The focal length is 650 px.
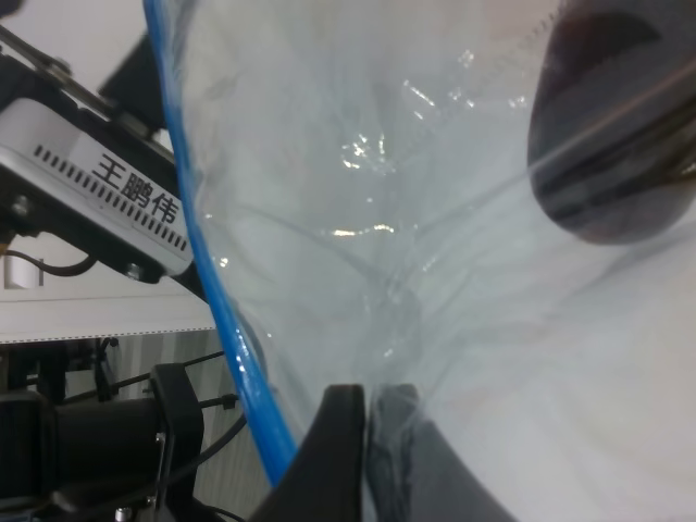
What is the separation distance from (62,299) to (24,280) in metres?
0.09

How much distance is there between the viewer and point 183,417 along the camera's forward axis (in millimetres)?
597

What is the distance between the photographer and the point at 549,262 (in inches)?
10.19

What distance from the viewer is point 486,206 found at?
10.98 inches

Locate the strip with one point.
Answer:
(223, 315)

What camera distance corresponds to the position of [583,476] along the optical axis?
23.5 cm

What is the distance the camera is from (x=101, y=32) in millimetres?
839

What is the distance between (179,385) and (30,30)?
0.51 metres

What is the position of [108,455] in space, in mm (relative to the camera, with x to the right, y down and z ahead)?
(-37, 29, 103)

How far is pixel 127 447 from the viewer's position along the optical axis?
110 millimetres

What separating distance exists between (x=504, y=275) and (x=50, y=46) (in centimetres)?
77.1

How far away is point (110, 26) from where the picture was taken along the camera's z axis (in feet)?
2.75

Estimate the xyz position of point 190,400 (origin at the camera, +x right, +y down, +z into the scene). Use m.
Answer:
(-0.145, 0.127, 0.616)

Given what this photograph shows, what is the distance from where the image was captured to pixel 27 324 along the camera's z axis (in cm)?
153.8

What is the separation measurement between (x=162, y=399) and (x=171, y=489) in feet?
0.28
